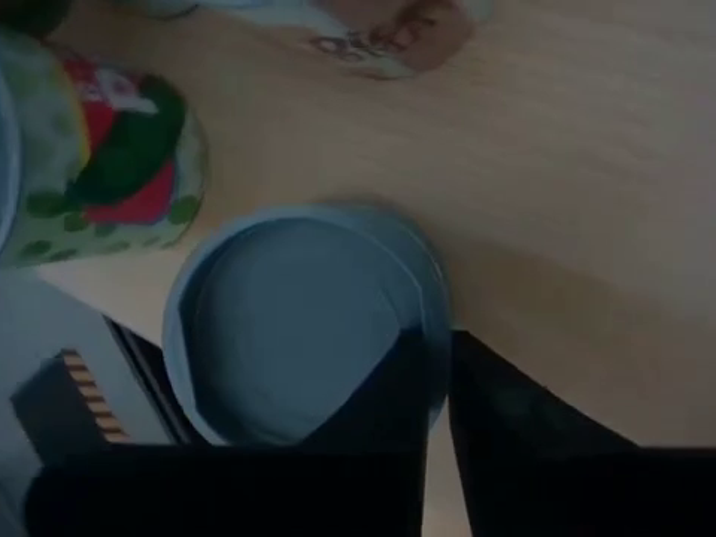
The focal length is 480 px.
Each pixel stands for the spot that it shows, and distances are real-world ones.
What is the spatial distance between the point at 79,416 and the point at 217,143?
1.976m

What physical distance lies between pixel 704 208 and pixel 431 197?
6.5cm

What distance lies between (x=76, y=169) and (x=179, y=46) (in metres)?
0.062

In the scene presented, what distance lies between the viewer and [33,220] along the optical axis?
0.120 m

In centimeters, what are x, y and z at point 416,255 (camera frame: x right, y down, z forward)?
(1.5, -0.3, 11.7)

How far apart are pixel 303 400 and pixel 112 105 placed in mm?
93

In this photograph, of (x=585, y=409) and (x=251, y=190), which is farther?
(x=251, y=190)

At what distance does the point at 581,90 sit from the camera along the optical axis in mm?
110

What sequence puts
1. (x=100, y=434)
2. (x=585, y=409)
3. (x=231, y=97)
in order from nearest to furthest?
(x=585, y=409), (x=231, y=97), (x=100, y=434)

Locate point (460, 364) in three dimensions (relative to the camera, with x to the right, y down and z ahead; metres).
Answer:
(0.019, 0.018, 0.088)

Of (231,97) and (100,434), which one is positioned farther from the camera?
(100,434)

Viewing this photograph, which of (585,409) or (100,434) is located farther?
(100,434)

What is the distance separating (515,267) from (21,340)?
221.4 centimetres

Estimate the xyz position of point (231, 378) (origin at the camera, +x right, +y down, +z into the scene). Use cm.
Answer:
(-3.0, 2.7, 12.0)

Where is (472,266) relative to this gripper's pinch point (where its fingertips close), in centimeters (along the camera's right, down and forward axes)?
(1.1, -2.1, 2.0)

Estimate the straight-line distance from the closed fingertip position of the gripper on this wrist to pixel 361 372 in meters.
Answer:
0.020

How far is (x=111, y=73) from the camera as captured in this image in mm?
141

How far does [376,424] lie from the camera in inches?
2.49

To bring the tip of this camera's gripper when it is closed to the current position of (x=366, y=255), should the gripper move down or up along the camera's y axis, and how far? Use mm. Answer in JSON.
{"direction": "up", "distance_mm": 23}

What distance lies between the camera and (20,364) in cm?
192.7

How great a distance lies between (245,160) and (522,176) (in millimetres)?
86

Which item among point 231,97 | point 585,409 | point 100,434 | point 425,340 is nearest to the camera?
point 425,340

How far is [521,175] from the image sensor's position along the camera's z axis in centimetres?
11.9

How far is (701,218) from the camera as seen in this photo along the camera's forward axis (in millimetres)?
102

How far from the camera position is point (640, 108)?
105mm

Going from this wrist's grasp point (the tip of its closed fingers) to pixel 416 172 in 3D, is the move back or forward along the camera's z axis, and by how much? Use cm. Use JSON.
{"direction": "forward", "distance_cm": 2.4}

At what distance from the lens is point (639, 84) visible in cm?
10.5
